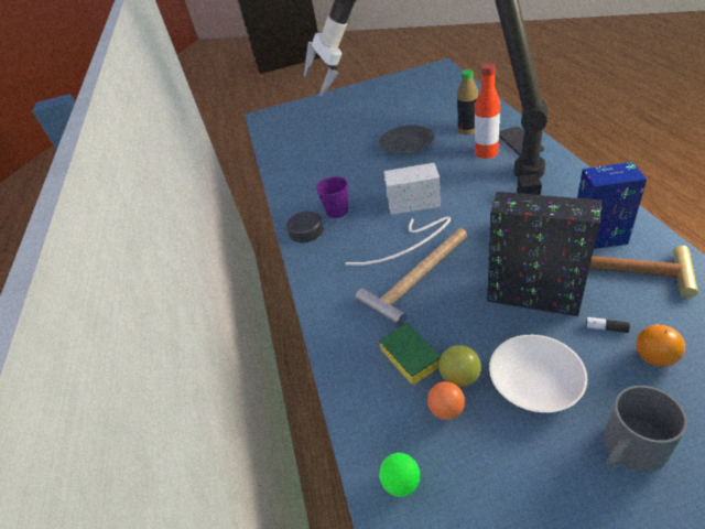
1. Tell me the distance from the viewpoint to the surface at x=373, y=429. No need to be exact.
Approx. 0.78 metres.
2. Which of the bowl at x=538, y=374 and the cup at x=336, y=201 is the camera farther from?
The cup.
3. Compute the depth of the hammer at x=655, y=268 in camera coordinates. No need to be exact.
Approx. 0.90 metres.
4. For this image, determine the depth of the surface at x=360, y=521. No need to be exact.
Approx. 0.68 metres.
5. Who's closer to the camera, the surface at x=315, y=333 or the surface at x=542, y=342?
The surface at x=542, y=342.
